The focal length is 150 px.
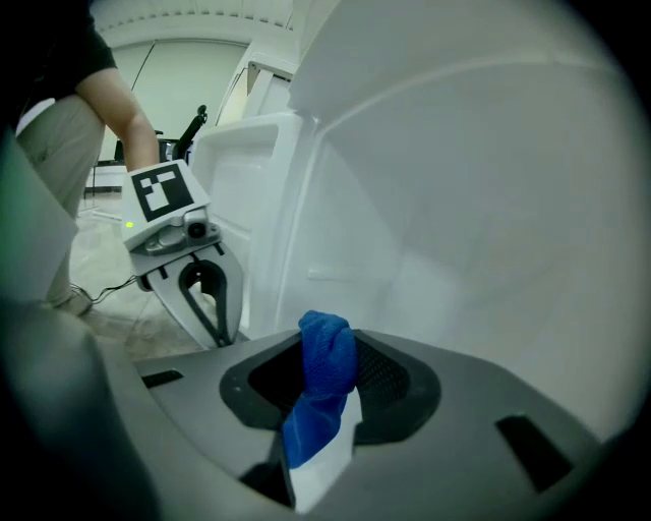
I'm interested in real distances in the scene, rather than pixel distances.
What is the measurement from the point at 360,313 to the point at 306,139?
247 mm

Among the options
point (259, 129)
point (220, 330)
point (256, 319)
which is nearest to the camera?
point (220, 330)

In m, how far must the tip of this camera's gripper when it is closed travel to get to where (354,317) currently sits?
0.146

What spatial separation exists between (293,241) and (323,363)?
0.119 metres

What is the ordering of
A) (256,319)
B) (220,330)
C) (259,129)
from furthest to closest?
1. (256,319)
2. (259,129)
3. (220,330)

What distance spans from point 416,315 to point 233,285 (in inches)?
9.29

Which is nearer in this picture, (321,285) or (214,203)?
(321,285)

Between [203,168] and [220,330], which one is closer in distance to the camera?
[220,330]

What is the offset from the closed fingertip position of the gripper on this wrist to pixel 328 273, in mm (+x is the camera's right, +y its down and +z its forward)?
(9, -32, 83)

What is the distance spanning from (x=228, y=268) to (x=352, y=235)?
0.478 ft

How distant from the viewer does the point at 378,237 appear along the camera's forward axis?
0.196m

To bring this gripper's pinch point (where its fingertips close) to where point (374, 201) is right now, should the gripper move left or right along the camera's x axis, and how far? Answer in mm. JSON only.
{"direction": "right", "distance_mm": 66}

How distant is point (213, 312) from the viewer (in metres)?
0.315

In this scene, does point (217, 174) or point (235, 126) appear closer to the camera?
point (235, 126)

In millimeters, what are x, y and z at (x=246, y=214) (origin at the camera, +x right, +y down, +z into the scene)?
(-128, -68, 227)

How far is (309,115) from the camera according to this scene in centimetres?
12.9

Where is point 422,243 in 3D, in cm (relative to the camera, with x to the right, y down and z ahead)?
(13.5, -1.8, 19.4)

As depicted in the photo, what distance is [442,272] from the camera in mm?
168

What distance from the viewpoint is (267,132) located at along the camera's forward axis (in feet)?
0.527

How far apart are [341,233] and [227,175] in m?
0.244

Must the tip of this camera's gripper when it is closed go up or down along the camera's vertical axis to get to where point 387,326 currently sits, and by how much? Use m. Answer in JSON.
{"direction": "down", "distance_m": 0.062}

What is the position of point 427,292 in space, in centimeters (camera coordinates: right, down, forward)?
(13.7, 4.9, 18.4)

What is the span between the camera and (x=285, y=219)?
161 millimetres

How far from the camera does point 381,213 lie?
0.185 metres

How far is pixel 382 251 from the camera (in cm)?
20.6

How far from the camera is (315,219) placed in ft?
0.527

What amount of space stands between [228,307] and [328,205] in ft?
0.477
